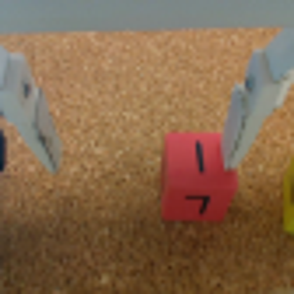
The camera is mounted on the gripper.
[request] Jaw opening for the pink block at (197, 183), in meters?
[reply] 0.034 meters
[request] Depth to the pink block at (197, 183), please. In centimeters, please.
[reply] 16.9 centimeters
